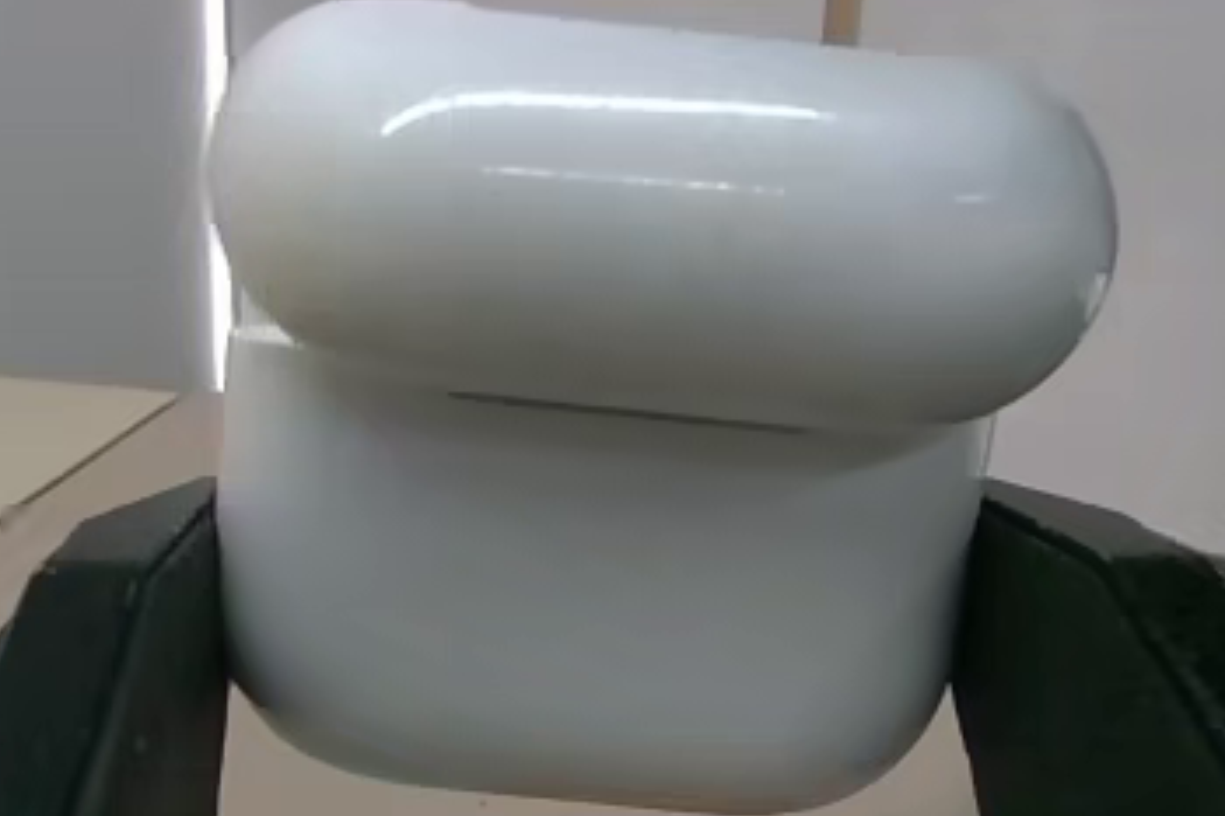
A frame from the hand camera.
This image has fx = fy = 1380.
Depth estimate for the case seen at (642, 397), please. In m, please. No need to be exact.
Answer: about 0.08 m
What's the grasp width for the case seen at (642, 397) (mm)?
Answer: about 48 mm
